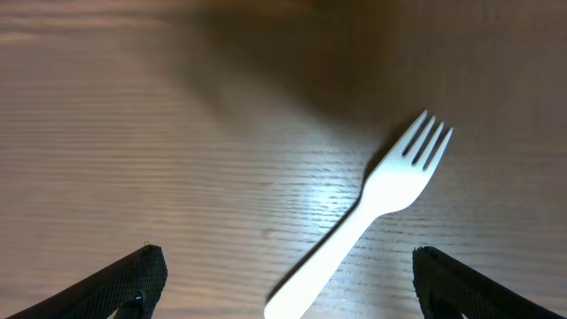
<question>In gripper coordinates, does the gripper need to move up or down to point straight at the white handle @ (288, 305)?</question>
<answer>down</answer>
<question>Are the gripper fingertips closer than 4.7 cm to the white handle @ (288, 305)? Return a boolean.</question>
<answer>false</answer>
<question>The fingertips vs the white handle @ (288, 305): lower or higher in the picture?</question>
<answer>higher</answer>
